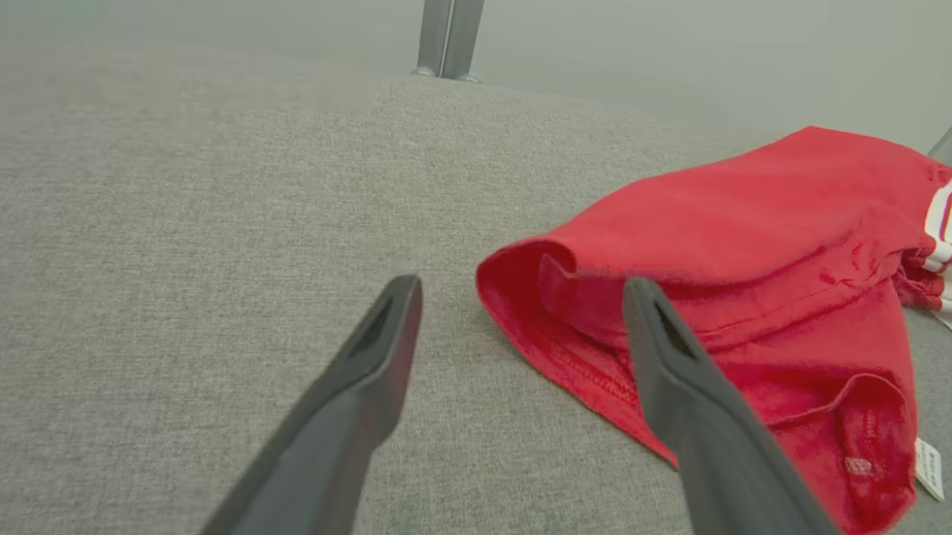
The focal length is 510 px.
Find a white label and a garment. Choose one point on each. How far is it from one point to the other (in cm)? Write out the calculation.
White label: pixel (934, 466), depth ≈ 22.8 cm
Garment: pixel (775, 234), depth ≈ 24.0 cm
Difference across the image ≈ 13.0 cm
Depth difference = 24.0 − 22.8 = 1.2 cm
Total distance = √(difference across the image² + depth difference²) = √(13.0² + 1.2²) = 13.1 cm
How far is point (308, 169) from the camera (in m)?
0.259
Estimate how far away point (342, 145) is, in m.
0.281
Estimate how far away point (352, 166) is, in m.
0.269
